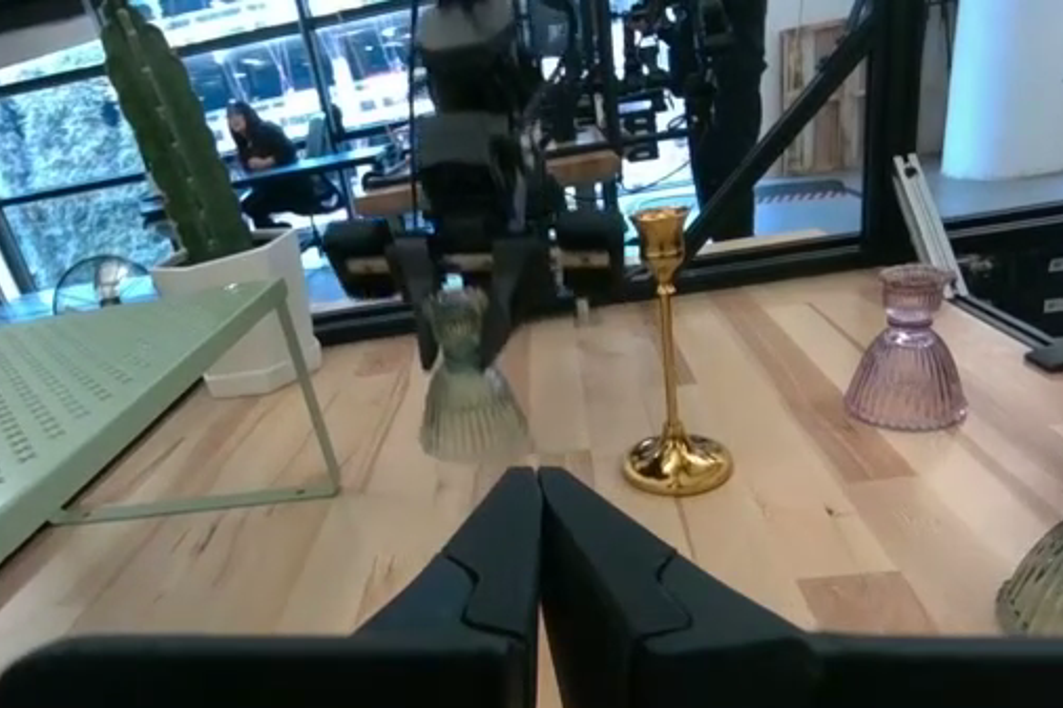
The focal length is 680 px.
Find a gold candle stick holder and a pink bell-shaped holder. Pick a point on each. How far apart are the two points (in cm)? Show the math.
Gold candle stick holder: pixel (679, 463), depth ≈ 42.1 cm
Pink bell-shaped holder: pixel (904, 396), depth ≈ 42.7 cm
Gap across the image ≈ 15.1 cm
Depth gap = 42.7 − 42.1 = 0.6 cm
Distance = √(gap across the image² + depth gap²) = √(15.1² + 0.6²) = 15.1 cm
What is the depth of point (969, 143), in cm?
348.5
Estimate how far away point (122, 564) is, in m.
0.45
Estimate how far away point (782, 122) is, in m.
0.66
